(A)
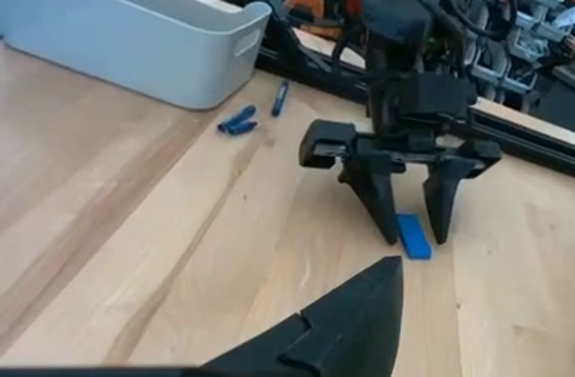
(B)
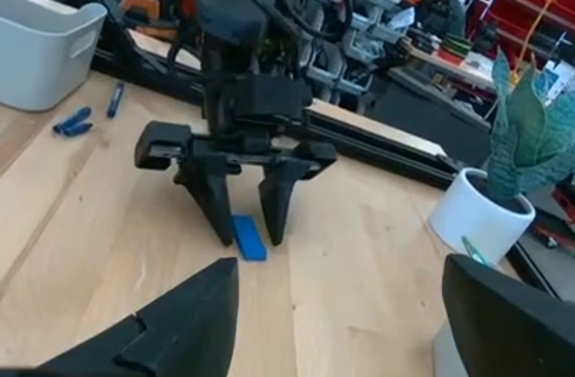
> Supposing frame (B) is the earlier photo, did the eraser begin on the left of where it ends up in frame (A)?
Yes
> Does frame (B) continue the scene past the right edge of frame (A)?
Yes
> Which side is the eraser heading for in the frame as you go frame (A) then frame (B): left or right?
Left
